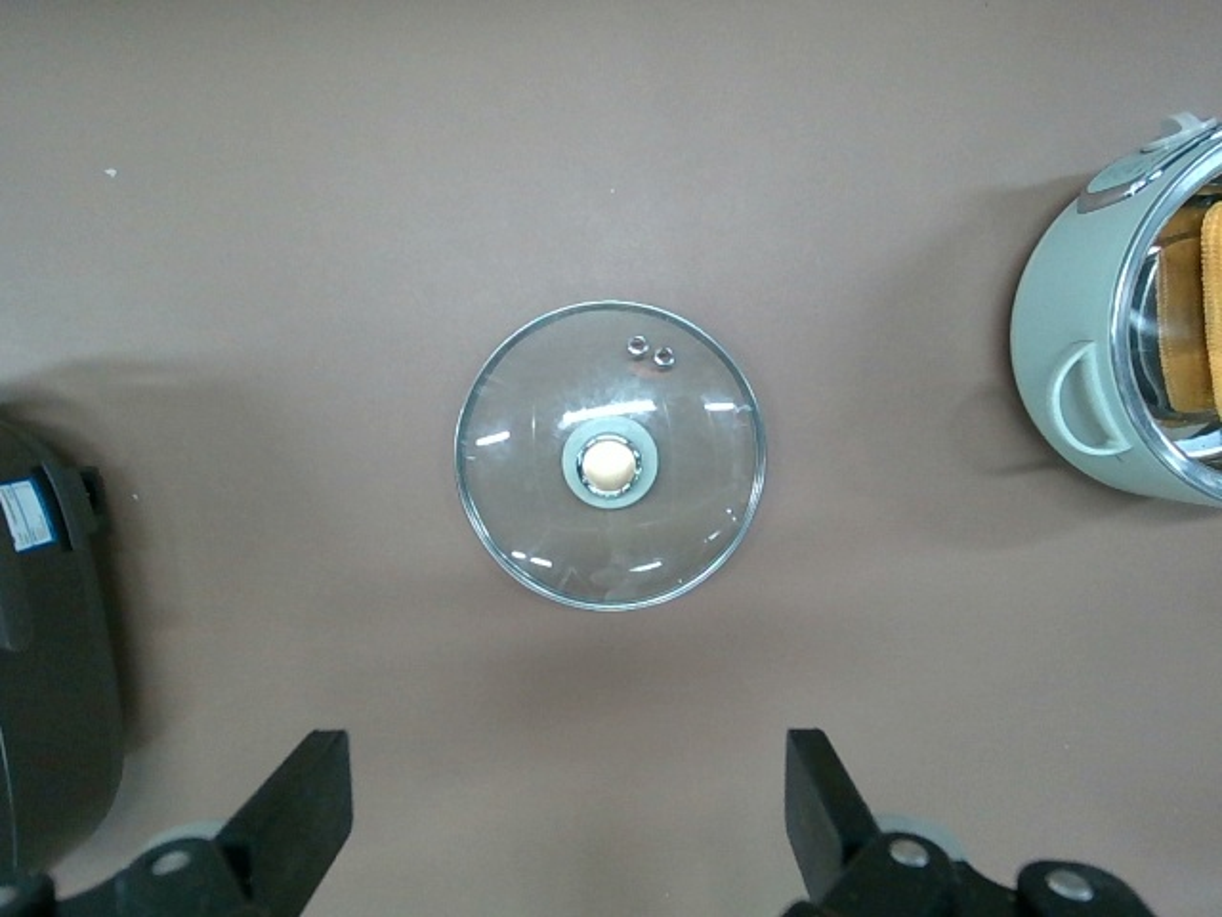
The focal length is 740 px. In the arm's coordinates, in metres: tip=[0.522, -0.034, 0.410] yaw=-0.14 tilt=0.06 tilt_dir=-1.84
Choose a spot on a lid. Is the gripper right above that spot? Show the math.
Lid: pixel (608, 444)
Going straight down, the gripper lands at: (607, 476)
Error right in the image ~ 0.001 m
Error up in the image ~ 0.022 m
Image right, in the arm's axes = (cos(yaw), sin(yaw)) = (cos(-0.14), sin(-0.14)) = (0.990, -0.140)
Image up, in the arm's axes = (-sin(yaw), cos(yaw)) = (0.140, 0.990)
Move = error right * image right + error up * image up = 0.001 * (0.990, -0.140) + 0.022 * (0.140, 0.990) = (0.004, 0.022) m
Target = tip + move = (0.522, -0.034) + (0.004, 0.022) = (0.526, -0.012) m
Length of the move = sqrt(0.004**2 + 0.022**2) = 0.022 m
Lined up (within 0.02 m)? 0.022 >= 0.02, so no
